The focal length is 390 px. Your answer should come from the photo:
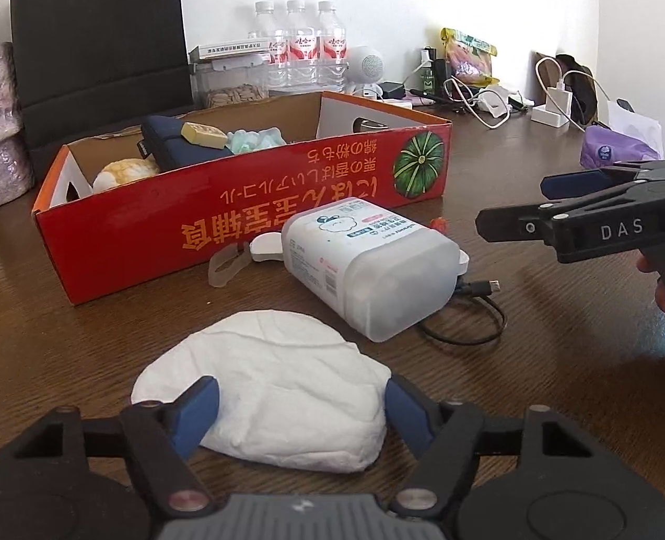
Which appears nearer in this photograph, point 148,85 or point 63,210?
point 63,210

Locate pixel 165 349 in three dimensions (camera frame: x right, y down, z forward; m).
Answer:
(-0.088, 0.042, 0.191)

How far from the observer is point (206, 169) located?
0.224 meters

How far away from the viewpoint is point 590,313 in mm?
213

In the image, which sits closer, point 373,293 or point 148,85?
point 373,293

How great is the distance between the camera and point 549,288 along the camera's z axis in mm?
235

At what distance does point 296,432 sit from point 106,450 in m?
0.068

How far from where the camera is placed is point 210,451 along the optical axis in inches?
5.44

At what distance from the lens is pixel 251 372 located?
14.9 centimetres

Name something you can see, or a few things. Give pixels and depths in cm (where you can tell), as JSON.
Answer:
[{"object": "crumpled white cloth", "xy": [286, 386], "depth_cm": 14.4}, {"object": "black cable", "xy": [478, 289]}, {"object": "translucent plastic container", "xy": [369, 266], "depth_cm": 17.8}, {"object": "navy pouch", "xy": [173, 143], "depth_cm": 26.4}, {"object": "tan block", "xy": [203, 136], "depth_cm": 27.2}, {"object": "wooden table", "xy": [541, 386], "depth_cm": 16.8}]

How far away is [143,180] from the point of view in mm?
206

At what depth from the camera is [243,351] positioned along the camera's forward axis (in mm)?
156

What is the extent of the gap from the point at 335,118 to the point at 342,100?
0.092ft

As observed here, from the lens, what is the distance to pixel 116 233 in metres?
0.212

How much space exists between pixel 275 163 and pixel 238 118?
0.233 m

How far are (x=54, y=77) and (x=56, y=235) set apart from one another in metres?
0.388

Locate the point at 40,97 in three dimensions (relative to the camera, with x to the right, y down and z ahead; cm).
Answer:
(-39.8, -25.0, 39.1)

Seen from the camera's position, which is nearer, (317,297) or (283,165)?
(317,297)
